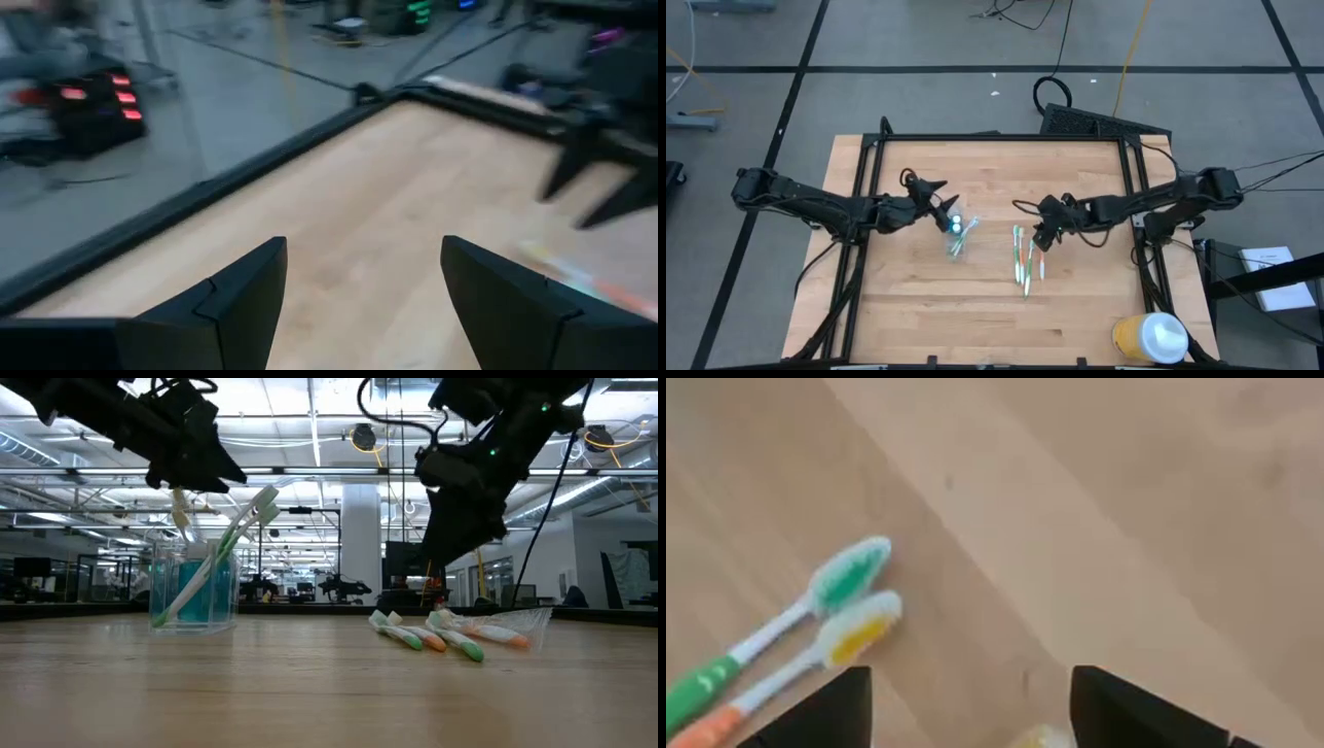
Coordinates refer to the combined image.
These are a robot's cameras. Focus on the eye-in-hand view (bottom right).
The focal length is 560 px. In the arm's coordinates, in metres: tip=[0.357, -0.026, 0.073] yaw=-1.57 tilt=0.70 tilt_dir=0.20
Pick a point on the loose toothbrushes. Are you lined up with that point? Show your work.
Loose toothbrushes: at (774, 631)
Going straight down, the gripper lands at: (989, 722)
Error right in the image ≈ -0.070 m
Error up in the image ≈ 0.030 m
Image right, in the arm's axes = (cos(yaw), sin(yaw)) = (cos(-1.57), sin(-1.57)) = (0.001, -1.000)
Image up, in the arm's axes = (-sin(yaw), cos(yaw)) = (1.000, 0.001)
Move = error right · image right + error up · image up = -0.070 · (0.001, -1.000) + 0.030 · (1.000, 0.001) = (0.030, 0.070) m
New position = tip + move = (0.357, -0.026) + (0.030, 0.070) = (0.387, 0.044) m
Length of the move = √(0.030² + 0.070²) = 0.076 m
Lined up (within 0.02 m)? 0.076 ≥ 0.02, so no
